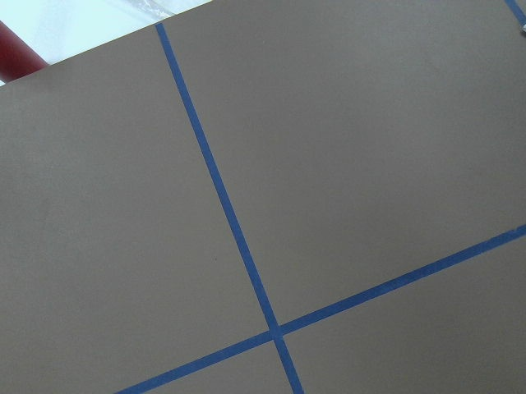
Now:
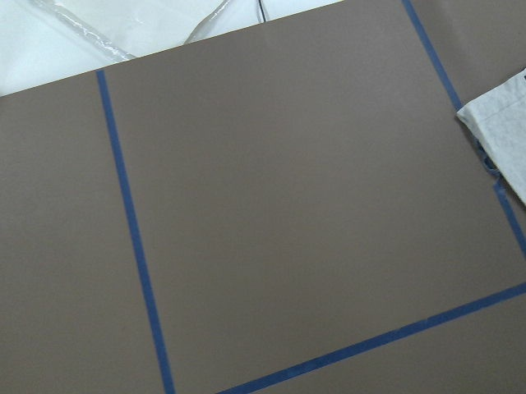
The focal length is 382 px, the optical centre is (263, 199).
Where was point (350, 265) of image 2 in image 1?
[430, 182]
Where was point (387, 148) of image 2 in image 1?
[453, 66]
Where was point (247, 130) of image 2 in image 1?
[311, 64]
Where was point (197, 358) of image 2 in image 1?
[290, 282]
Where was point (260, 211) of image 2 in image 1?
[334, 139]
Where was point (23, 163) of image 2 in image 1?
[98, 117]
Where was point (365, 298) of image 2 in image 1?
[449, 212]
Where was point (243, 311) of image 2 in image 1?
[329, 234]
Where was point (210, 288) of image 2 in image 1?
[294, 216]
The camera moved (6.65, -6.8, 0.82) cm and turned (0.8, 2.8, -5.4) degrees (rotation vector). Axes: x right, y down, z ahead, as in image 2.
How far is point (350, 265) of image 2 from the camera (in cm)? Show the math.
Match in image 1: (430, 182)
Lens distortion: small
Without the rotation = (430, 182) rotated by (-0.8, -2.8, 5.4) degrees = (409, 202)
Shift in y = 202 - 265 = -63 px
Pixels from centre = 202 - 199 = 3 px
Depth = (focal length × move down - pixels from centre × move ahead) / shift = (382 × (-6.8) - 3 × 0.82) / (-63) = (-2597.6 - 2.46) / (-63) = -2600.06 / (-63) = 41.3 cm
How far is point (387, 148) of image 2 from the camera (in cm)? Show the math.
Match in image 1: (453, 66)
Lens distortion: small
Without the rotation = (453, 66) rotated by (-0.8, -2.8, 5.4) degrees = (440, 92)
Shift in y = 92 - 148 = -56 px
Pixels from centre = 92 - 199 = -107 px
Depth = (focal length × move down - pixels from centre × move ahead) / shift = (382 × (-6.8) - (-107) × 0.82) / (-56) = (-2597.6 - (-87.74)) / (-56) = -2509.86 / (-56) = 44.8 cm
